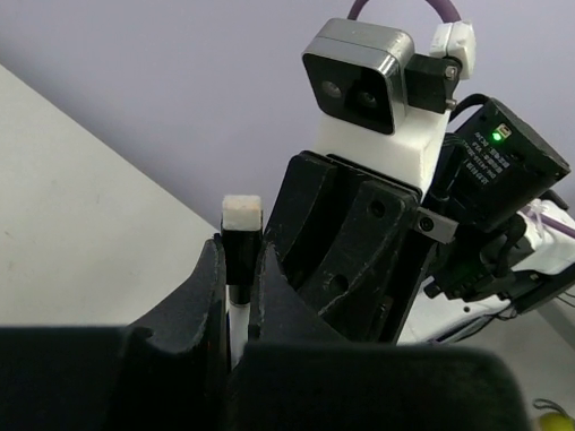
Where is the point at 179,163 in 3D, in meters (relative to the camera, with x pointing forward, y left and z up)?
(0.794, 0.197, 0.095)

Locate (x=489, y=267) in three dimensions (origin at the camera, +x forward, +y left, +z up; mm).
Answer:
(295, -131, -34)

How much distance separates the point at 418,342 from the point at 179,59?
0.740 m

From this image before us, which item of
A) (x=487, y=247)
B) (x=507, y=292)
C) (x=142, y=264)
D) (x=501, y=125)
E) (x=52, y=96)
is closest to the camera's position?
(x=501, y=125)

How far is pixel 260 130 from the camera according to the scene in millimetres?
740

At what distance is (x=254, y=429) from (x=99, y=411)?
11 mm

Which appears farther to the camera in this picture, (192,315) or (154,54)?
(154,54)

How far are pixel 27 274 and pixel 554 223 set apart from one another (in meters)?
0.560

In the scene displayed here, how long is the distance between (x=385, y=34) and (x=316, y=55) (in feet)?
0.092

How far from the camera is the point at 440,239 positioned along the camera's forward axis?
0.607 ft

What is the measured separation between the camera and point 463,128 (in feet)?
0.799

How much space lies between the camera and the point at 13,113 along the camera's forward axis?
0.658m

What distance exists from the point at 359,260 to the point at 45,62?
0.775 m

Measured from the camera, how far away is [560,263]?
45.6cm

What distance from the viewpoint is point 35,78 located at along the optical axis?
2.467 ft

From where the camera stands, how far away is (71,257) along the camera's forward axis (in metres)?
0.564

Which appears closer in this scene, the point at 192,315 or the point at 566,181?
the point at 192,315

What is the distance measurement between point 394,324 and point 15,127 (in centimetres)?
66.0

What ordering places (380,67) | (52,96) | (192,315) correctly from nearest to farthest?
(192,315), (380,67), (52,96)

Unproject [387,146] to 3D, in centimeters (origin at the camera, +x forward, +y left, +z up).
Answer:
(19.8, -4.4, 3.1)

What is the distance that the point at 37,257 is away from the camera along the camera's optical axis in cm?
53.2

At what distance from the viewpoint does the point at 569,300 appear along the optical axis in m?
0.762

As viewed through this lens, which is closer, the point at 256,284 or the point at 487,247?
the point at 256,284
